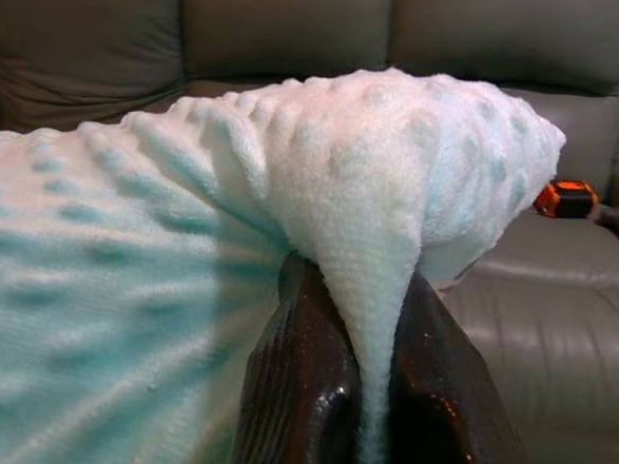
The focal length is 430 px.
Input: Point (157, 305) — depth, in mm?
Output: About 100 millimetres
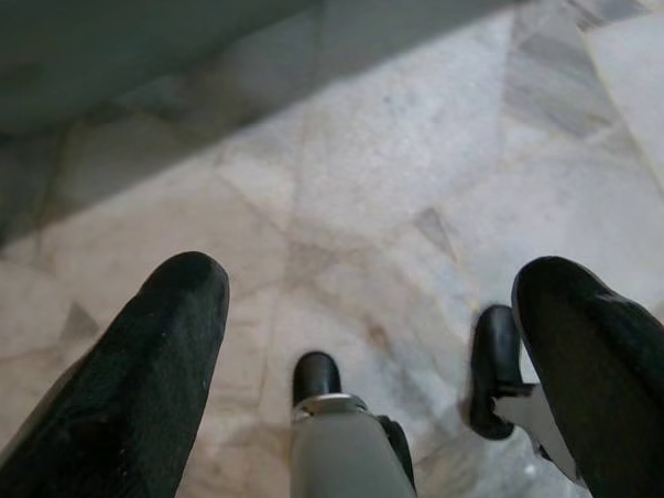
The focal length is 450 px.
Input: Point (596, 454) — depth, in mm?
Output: About 72 millimetres
